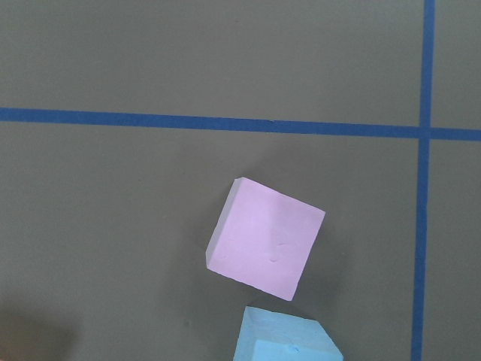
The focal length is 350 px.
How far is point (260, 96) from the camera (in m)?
0.283
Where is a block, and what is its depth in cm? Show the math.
Pixel: (266, 229)
Opposite edges: (245, 283), (280, 194)
Apparent size = √((280 − 245)² + (283 − 194)²) = 96 px
Real size ≈ 6.1 cm
Distance from the camera = focal length × real size / apparent size = 350 × 6.1 / 96 = 22.2 cm
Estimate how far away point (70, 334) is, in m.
0.268
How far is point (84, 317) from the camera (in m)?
0.269
